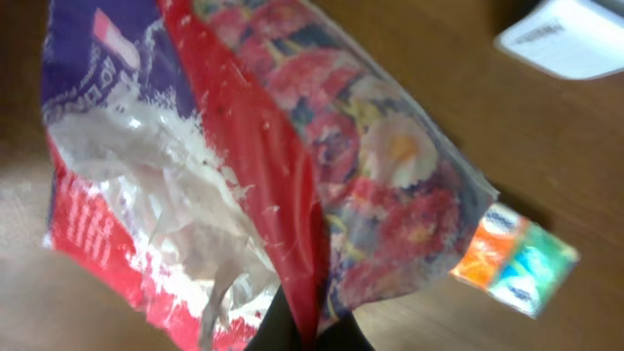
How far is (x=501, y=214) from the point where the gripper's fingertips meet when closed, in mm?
247

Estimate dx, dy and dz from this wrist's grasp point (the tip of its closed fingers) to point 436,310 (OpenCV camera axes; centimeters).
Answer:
(12.6, 10.3, 22.5)

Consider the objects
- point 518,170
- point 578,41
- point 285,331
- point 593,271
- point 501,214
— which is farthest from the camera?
point 593,271

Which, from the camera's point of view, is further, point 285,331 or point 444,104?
point 444,104

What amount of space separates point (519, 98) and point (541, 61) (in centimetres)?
3.4

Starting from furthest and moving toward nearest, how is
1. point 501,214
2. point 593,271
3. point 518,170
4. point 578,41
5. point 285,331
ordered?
point 593,271, point 518,170, point 501,214, point 578,41, point 285,331

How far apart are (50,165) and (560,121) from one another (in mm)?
468

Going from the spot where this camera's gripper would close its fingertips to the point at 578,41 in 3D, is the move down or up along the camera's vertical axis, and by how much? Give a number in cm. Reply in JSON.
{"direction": "up", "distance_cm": 13.3}

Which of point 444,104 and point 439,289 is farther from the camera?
point 439,289

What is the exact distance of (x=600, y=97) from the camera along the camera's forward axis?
0.290m

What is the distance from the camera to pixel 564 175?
30.2 centimetres

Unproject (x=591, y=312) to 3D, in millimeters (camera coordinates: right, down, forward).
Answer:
(292, 143, 329)

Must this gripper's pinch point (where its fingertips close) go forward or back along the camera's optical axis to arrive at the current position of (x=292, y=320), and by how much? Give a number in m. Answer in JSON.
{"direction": "back", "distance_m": 0.030}

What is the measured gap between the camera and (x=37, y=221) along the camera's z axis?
28.8 centimetres

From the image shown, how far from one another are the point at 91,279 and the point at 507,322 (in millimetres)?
420

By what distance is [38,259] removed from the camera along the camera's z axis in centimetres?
29.4

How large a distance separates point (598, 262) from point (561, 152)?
126 millimetres

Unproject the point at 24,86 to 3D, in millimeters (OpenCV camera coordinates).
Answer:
(-247, -77, 268)

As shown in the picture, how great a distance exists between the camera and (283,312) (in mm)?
69

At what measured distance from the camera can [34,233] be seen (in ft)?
0.952

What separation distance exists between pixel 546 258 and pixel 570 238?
0.059 metres

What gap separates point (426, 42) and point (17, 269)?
0.431m

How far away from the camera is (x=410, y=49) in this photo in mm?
276

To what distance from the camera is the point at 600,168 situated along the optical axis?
0.991ft

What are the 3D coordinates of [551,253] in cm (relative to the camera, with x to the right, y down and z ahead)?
(21.4, 7.0, 28.2)

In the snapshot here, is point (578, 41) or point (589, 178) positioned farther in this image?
point (589, 178)

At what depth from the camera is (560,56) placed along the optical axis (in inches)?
10.07
